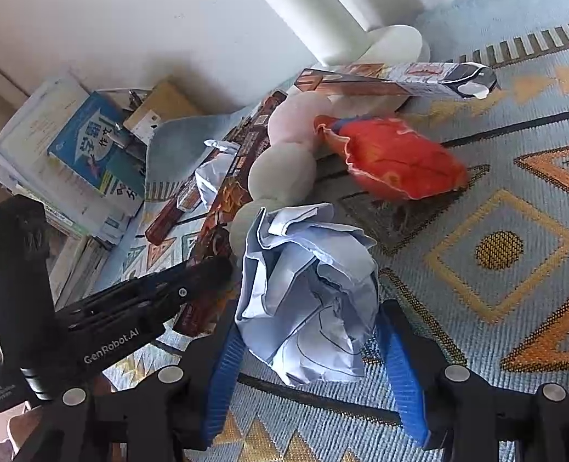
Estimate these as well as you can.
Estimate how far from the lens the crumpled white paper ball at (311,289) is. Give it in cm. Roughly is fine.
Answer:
11 cm
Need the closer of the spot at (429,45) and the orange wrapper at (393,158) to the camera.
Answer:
the orange wrapper at (393,158)
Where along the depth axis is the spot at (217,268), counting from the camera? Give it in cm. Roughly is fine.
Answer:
20 cm
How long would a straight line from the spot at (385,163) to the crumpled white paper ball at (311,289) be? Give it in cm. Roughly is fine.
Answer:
6 cm
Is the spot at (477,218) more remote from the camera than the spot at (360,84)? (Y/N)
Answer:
N
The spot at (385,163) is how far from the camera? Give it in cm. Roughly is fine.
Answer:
13 cm
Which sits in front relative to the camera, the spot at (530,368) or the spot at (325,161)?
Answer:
the spot at (530,368)
